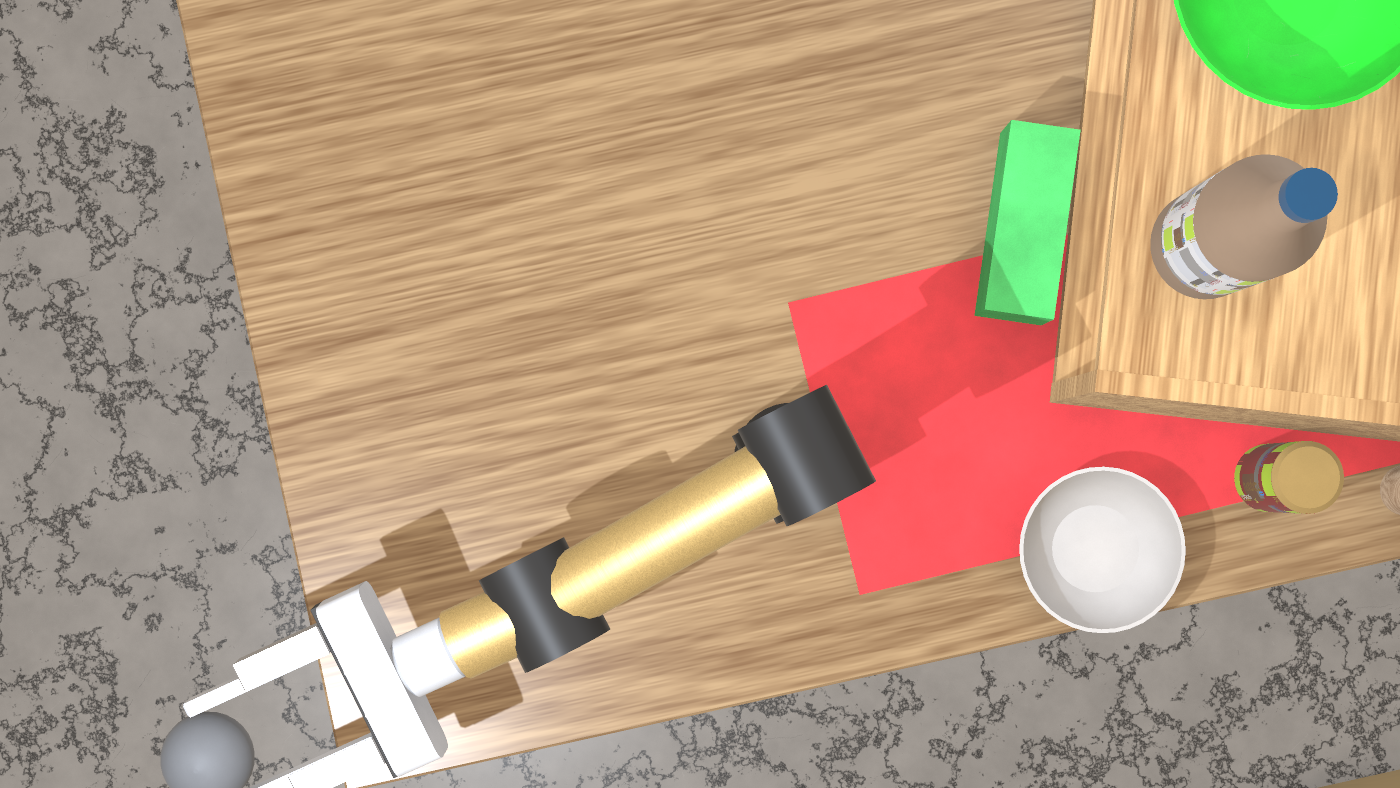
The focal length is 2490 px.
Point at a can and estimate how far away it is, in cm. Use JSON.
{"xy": [1289, 477], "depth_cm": 180.7}
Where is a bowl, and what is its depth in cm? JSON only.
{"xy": [1102, 549], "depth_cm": 193.5}
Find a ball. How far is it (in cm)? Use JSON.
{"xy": [207, 753], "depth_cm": 175.8}
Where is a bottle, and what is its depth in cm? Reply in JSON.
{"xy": [1242, 226], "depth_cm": 150.5}
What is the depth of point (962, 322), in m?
1.945
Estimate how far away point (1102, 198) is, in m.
1.933
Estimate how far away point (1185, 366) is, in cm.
172.0
